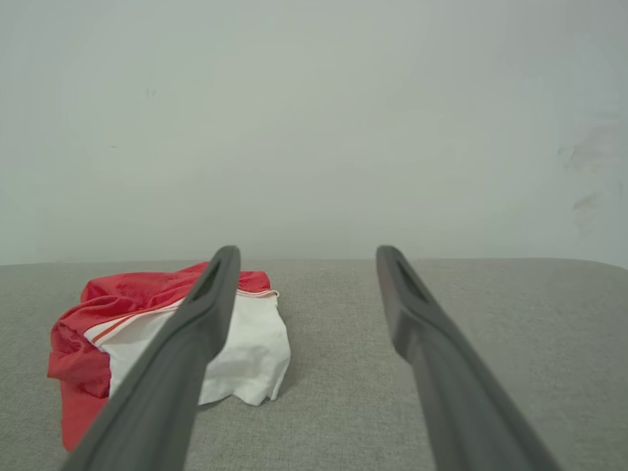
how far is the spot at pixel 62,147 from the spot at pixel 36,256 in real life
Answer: About 305 mm.
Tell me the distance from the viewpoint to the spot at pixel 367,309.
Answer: About 360 mm.
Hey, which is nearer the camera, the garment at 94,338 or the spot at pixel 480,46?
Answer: The garment at 94,338.
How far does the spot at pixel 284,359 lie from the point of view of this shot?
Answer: About 257 mm.
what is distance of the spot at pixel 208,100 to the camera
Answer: About 600 mm.
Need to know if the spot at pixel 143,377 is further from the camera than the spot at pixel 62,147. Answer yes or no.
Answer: No.
